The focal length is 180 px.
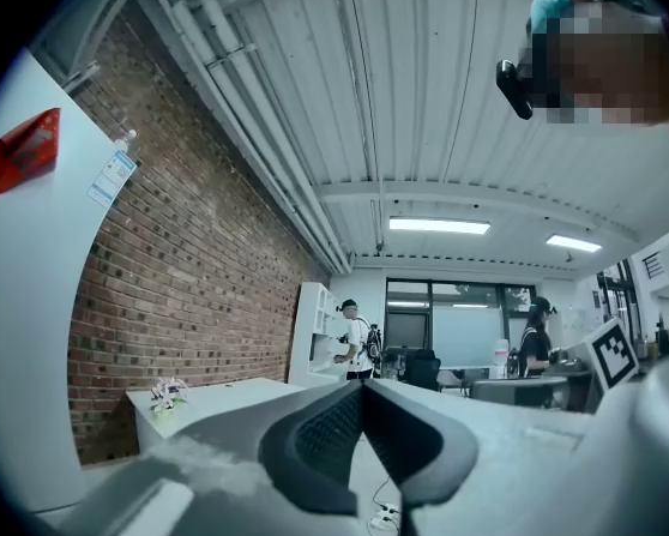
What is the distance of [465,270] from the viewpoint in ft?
9.613

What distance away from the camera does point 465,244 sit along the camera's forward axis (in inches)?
101.79

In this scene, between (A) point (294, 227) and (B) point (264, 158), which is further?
(A) point (294, 227)

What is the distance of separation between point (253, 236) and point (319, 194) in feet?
2.921

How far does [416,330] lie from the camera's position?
309.8cm

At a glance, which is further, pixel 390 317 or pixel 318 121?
pixel 390 317

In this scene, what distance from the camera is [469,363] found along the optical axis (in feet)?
8.348

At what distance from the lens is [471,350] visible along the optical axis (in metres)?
2.630

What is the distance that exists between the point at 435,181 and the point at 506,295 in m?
3.075

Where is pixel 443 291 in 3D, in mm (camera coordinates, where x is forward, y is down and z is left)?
(3221, 456, -2172)

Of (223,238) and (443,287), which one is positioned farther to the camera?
(443,287)

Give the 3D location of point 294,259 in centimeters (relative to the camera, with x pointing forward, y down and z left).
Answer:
(231.8, -11.0, 51.5)

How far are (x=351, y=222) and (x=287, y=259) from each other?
114.0 cm

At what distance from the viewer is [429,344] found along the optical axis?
285.2 cm

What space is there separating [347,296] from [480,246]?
2587 mm

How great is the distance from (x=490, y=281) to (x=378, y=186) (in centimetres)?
313.8

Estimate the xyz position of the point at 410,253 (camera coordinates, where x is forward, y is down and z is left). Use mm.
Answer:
(3240, -291, -1432)

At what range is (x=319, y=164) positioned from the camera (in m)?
1.849

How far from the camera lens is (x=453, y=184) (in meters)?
1.641

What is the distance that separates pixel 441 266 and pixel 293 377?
309.8cm

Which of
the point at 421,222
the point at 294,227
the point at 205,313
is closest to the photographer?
the point at 205,313

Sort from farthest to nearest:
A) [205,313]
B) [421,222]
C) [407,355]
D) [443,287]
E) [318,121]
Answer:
[443,287] > [407,355] > [421,222] > [318,121] > [205,313]

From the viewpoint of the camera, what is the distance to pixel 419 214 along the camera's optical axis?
2236mm
